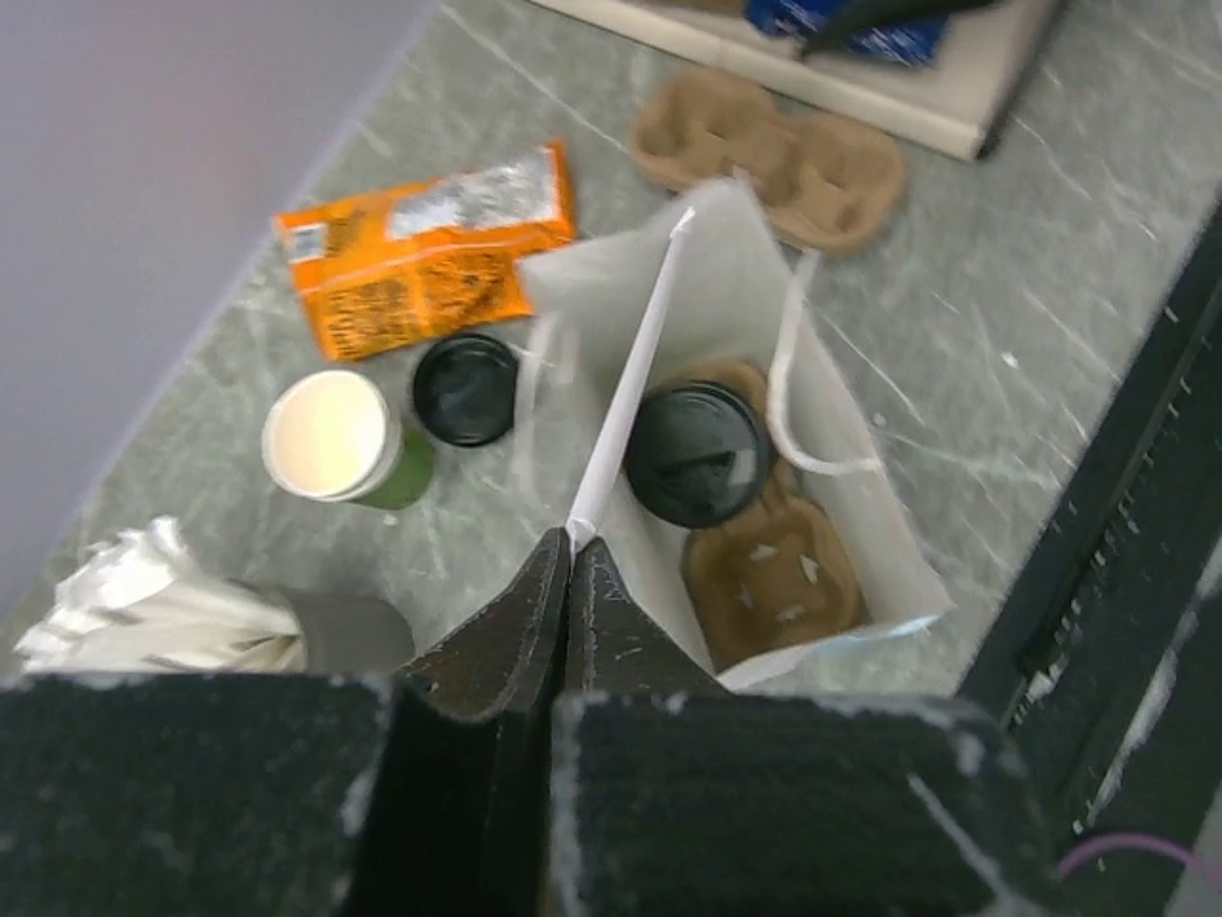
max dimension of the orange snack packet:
9.8 inches
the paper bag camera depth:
17.8 inches
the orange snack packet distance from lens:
24.7 inches
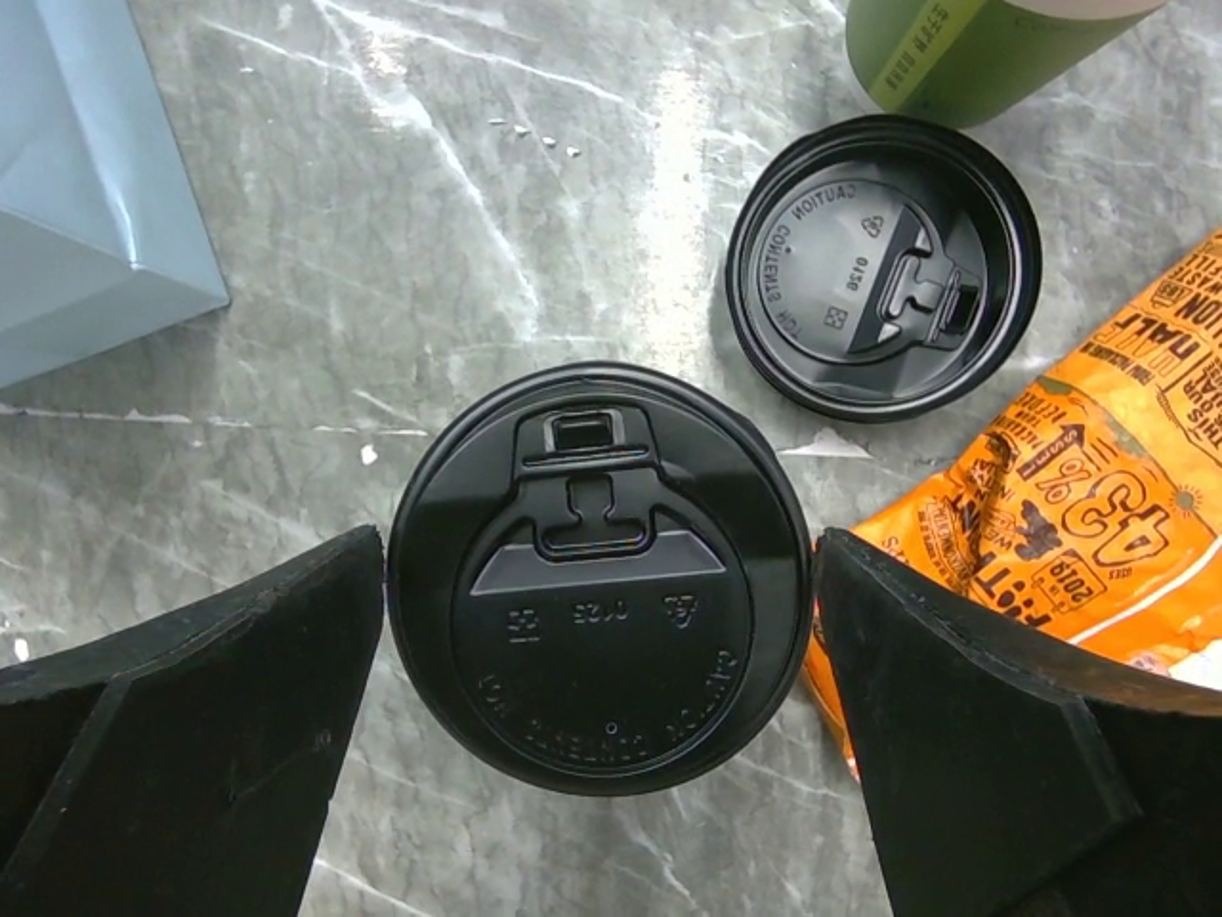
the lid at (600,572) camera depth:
5.7 inches
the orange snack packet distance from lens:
8.7 inches
